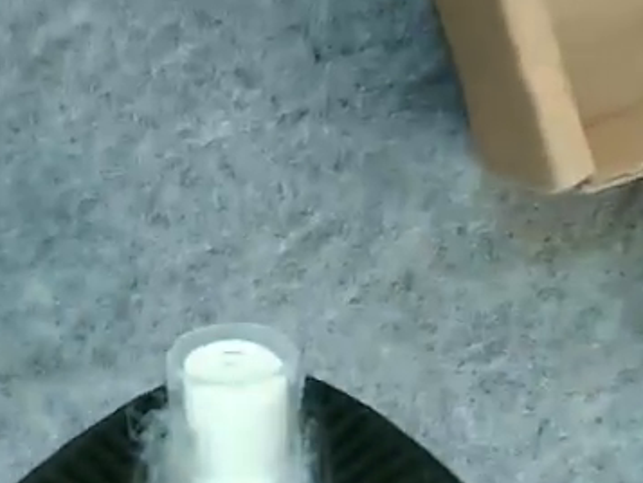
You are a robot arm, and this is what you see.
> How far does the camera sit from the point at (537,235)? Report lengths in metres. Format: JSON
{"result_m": 0.161}
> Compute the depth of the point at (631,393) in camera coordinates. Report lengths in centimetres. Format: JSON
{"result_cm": 16.9}
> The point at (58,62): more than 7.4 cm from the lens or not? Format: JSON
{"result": true}
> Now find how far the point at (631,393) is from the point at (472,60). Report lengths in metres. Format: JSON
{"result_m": 0.077}
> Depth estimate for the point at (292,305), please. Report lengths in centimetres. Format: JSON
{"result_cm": 16.0}
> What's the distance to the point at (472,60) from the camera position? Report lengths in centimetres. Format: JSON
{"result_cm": 13.6}
